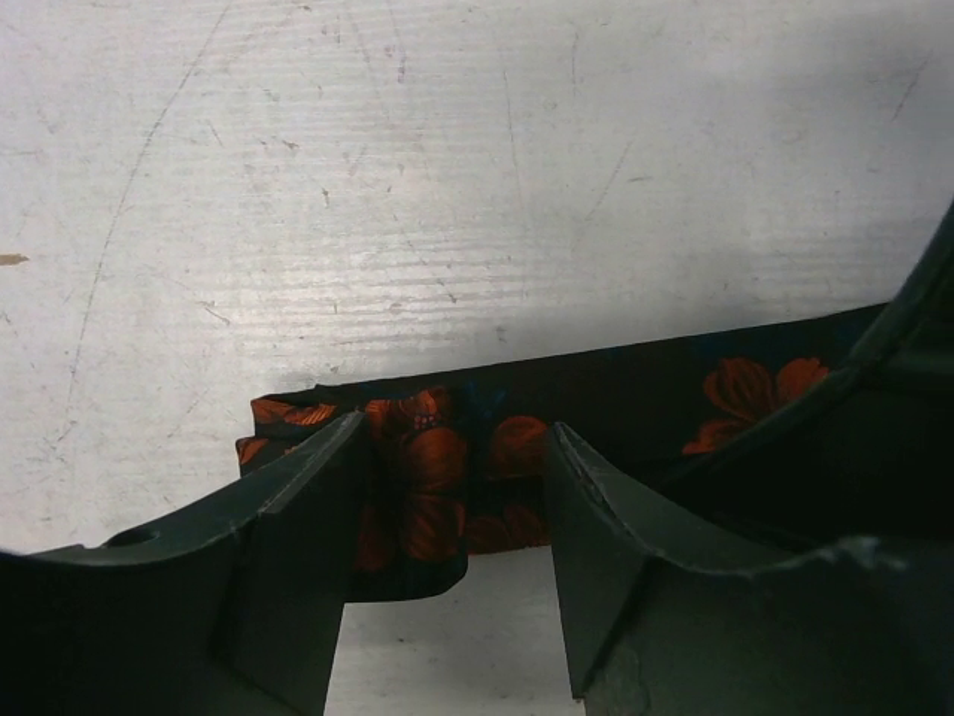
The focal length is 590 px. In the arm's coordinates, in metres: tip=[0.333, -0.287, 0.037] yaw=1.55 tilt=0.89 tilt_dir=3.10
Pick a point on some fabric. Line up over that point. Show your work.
Fabric: pixel (455, 481)
Where the gripper would land: (454, 431)
Gap right in the picture ≈ 0.000 m
Gap up in the picture ≈ -0.013 m
Picture right, in the arm's axes = (cos(yaw), sin(yaw)) = (cos(1.55), sin(1.55)) = (0.021, 1.000)
Picture up, in the arm's axes = (-sin(yaw), cos(yaw)) = (-1.000, 0.021)
Move = gap right × picture right + gap up × picture up = 0.000 × (0.021, 1.000) + (-0.013) × (-1.000, 0.021) = (0.013, 0.000) m
Target = tip + move = (0.333, -0.287) + (0.013, 0.000) = (0.346, -0.287) m
Distance to move = √(0.013² + 0.000²) = 0.013 m
Lined up already (within 0.02 m)? 0.013 < 0.02, so yes
